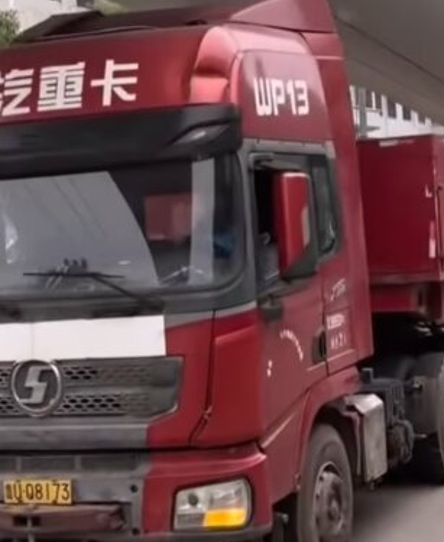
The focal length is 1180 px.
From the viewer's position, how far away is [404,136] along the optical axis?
7.77 m

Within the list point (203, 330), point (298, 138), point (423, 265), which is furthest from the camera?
point (423, 265)

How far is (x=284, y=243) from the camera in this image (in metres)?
5.25

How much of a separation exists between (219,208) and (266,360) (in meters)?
0.70

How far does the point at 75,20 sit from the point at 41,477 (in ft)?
8.98

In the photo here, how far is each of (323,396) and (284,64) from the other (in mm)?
1673

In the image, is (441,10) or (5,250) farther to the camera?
(441,10)

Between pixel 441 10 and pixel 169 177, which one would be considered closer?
pixel 169 177

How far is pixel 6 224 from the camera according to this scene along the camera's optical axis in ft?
17.6

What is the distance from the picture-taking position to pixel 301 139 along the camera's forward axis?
5.89 meters

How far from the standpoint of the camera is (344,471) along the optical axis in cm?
615

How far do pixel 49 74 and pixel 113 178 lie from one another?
65cm

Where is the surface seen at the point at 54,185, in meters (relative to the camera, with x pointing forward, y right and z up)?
(5.35, -0.76, 0.39)

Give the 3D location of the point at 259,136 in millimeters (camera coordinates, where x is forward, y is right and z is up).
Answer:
(5401, 173, 617)

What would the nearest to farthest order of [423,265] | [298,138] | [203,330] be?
1. [203,330]
2. [298,138]
3. [423,265]

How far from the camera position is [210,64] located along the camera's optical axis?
527 centimetres

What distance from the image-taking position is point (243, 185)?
5.17 m

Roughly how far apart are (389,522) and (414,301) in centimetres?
144

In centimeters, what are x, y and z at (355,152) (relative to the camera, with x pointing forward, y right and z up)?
(662, 75, 67)

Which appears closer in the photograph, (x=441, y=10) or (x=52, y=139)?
(x=52, y=139)

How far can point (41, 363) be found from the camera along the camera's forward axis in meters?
5.12

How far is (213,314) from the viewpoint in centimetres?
496

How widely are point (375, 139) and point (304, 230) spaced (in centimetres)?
246
